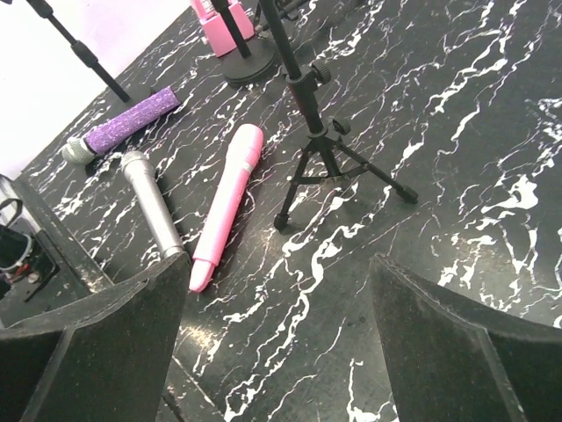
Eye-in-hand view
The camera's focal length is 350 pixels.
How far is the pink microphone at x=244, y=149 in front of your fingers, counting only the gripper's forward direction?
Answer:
Estimated 28.6 cm.
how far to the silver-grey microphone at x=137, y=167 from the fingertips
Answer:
roughly 44.7 cm
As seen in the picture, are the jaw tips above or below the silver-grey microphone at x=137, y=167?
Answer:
In the picture, the jaw tips are below the silver-grey microphone at x=137, y=167.
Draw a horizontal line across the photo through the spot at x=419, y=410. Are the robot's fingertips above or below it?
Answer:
The robot's fingertips appear above the spot at x=419, y=410 in the photo.
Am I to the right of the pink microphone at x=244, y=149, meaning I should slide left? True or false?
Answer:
True
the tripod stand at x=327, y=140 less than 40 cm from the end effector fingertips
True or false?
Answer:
True
